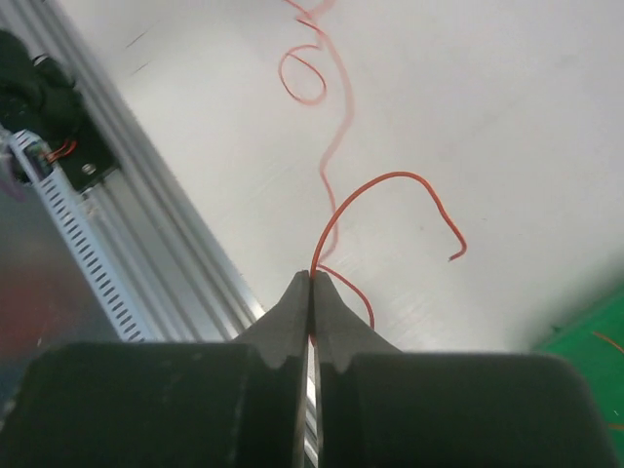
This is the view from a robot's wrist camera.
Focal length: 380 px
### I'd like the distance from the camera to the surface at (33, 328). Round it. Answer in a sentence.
Along the camera's viewing axis, the surface at (33, 328) is 48 cm out.

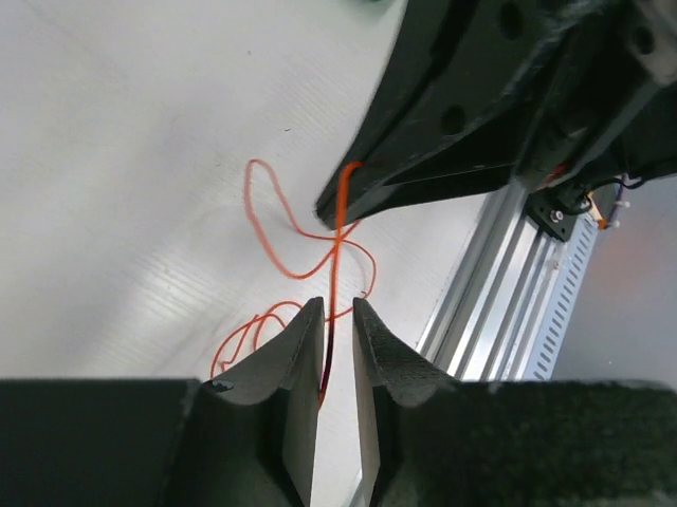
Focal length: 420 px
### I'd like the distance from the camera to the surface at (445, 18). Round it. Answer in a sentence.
Along the camera's viewing axis, the surface at (445, 18) is 12 cm out.

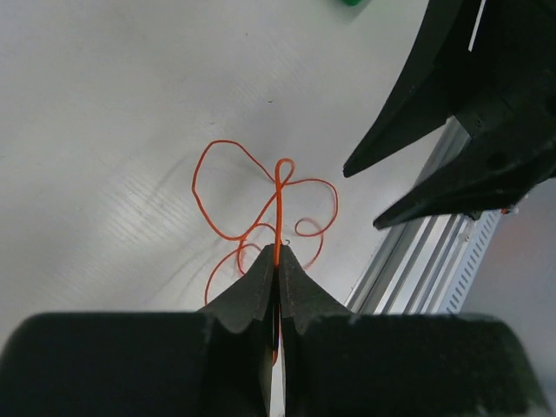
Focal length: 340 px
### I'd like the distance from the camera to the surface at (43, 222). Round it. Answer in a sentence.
Along the camera's viewing axis, the surface at (43, 222) is 24 cm out.

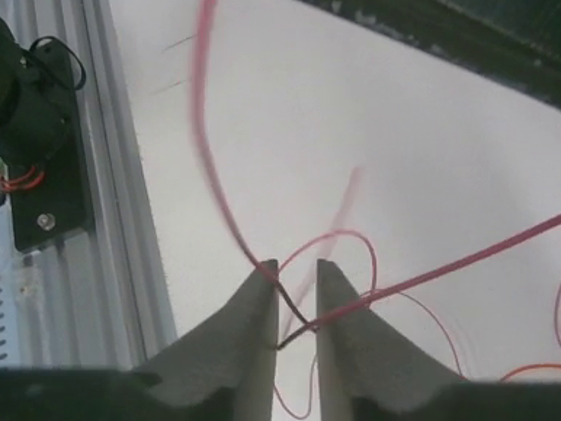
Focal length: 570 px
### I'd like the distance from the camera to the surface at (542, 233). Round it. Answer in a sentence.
Along the camera's viewing axis, the surface at (542, 233) is 35 cm out.

